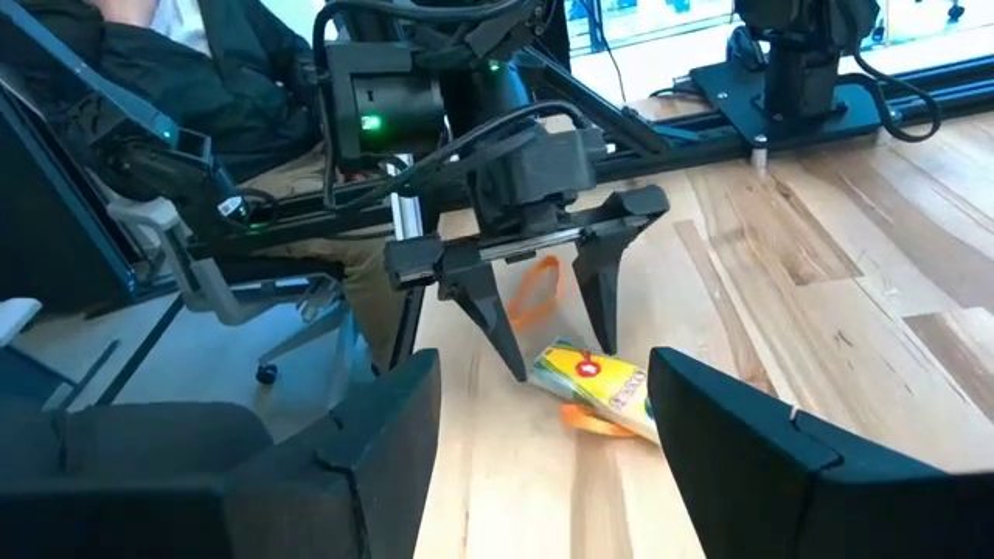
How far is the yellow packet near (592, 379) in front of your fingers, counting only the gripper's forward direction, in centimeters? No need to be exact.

16

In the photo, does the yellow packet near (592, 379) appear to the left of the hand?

No

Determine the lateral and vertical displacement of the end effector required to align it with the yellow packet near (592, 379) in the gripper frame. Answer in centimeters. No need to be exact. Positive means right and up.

[4, -11]

